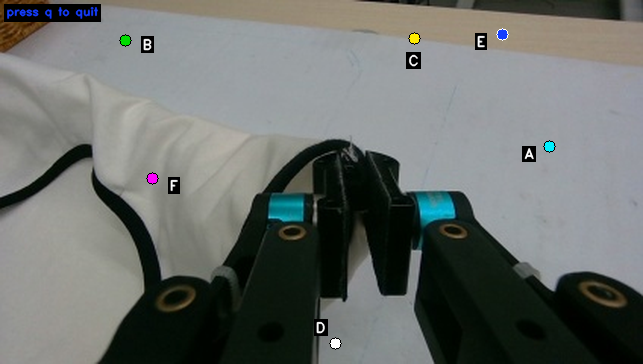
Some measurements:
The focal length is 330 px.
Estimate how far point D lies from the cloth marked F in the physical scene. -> ~14.1 cm
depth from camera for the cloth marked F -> ~19.8 cm
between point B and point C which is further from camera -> Point B
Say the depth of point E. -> ~27.5 cm
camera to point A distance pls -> ~19.1 cm
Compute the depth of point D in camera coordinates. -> ~14.8 cm
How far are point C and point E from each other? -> ~7.2 cm
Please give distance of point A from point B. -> ~40.6 cm
